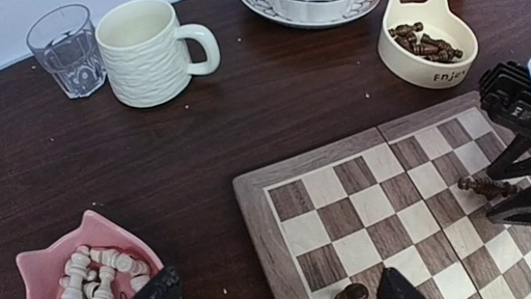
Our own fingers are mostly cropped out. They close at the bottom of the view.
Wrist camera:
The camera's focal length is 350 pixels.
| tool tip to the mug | 28.7 cm. |
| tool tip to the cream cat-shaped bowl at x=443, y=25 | 44.3 cm. |
